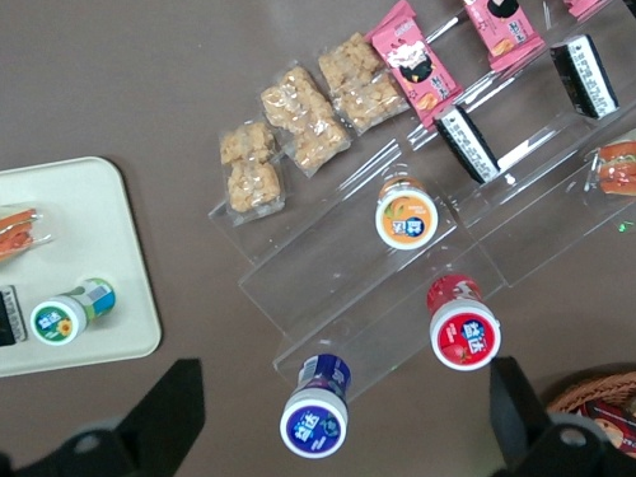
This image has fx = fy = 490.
Query: What would you say the width of the blue-lidded jar seen at (316, 412) is in cm?
Result: 4.8 cm
Query: Please tell me how long the blue-lidded jar seen at (316, 412) is. Use cm.
Result: 9.3 cm
Query: How far into the scene is the blue-lidded jar seen at (316, 412), counting from the camera in cm?
Result: 39.7 cm
